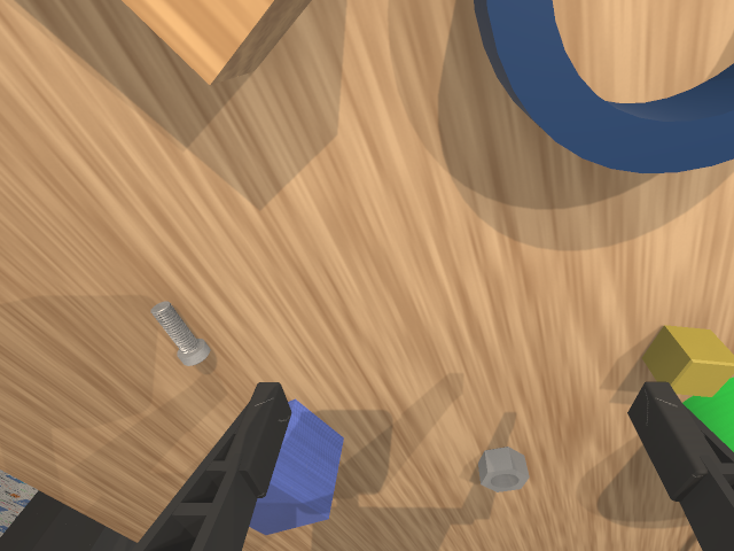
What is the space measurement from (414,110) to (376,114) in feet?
0.039

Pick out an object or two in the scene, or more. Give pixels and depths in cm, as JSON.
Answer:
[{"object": "bolt", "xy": [180, 334], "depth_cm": 17.3}, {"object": "nut", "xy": [502, 464], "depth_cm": 20.6}, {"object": "block", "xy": [690, 361], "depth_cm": 13.0}]

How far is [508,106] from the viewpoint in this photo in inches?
4.24

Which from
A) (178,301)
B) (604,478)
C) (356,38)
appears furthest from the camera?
(604,478)

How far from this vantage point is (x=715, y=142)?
83 mm

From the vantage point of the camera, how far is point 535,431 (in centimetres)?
20.1

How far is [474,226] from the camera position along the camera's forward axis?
13.3 cm

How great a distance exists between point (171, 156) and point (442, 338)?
0.127 m

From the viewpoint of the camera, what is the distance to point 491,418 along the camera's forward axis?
19.9 centimetres

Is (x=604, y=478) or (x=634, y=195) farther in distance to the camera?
(x=604, y=478)

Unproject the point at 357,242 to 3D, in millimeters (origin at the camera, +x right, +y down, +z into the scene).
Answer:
(-3, -13, 143)

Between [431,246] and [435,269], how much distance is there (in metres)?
0.011

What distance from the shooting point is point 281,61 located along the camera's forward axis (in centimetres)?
11.1

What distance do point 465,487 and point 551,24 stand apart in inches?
10.47

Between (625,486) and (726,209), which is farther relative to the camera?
(625,486)

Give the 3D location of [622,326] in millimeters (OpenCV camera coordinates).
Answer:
(115, 23, 150)

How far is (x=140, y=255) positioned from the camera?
0.161 metres

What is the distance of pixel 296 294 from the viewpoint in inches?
6.40
